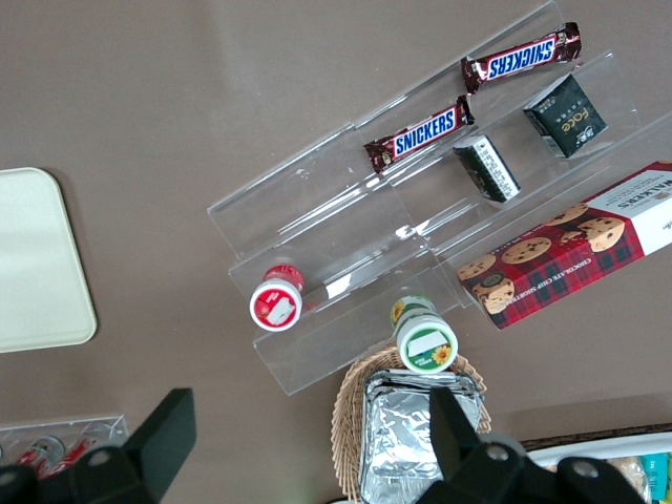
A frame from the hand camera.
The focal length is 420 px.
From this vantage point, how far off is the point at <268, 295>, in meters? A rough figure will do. Close to 0.40 m.
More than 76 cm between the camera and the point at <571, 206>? no
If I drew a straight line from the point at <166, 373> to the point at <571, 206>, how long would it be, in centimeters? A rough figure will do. Roughly 62 cm in a straight line.
